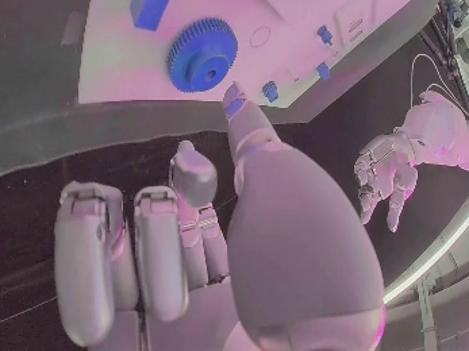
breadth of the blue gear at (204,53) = 5.8 centimeters
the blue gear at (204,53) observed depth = 12.3 centimeters
